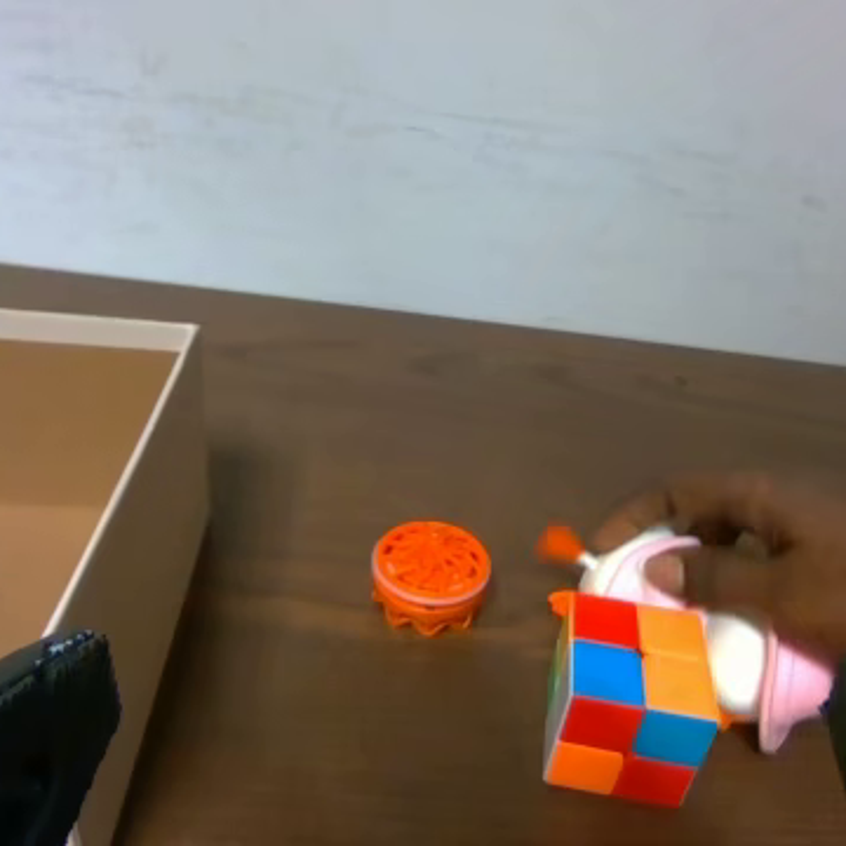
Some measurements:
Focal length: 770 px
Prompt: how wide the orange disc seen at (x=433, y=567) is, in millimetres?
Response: 48

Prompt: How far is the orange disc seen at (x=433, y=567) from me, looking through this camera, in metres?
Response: 0.329

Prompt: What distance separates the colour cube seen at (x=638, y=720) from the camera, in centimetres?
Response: 24.5

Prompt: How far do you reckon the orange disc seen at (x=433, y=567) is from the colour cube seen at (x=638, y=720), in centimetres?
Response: 11.4

